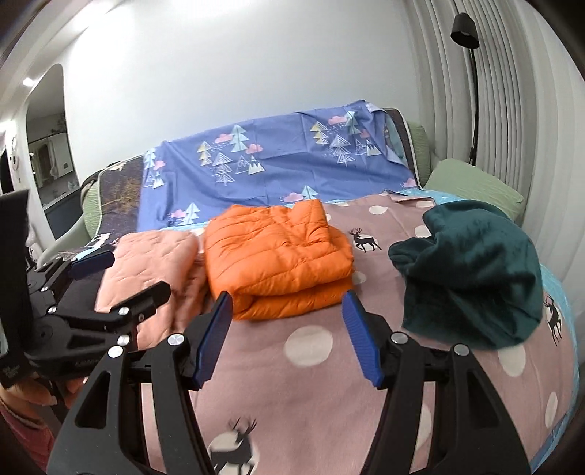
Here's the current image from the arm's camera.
What's the length of the vector from the orange jacket located at [278, 256] to the green garment located at [471, 269]? (in centimetres) Number only.
26.0
How far does the camera sit from the orange jacket located at [278, 256]? (in centimetres) Number only.
32.6
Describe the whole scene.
Folded and bundled cloth items in peach, orange and dark green lie on a pink bedspread with pale spots and animal figures. Behind them is a blue cloth printed with trees, with a pale wall, a grey curtain and a black lamp in the background. Black gripper parts show at the bottom and left of the view.
So how far away from us is the dotted blanket located at [314, 394] in this picture? (in centimetres) Number only.
21.7
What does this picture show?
It shows a black gripper facing a bed with several folded or bundled pieces of cloth on a patterned pink cover.
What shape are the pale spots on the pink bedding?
The pale spots are round.
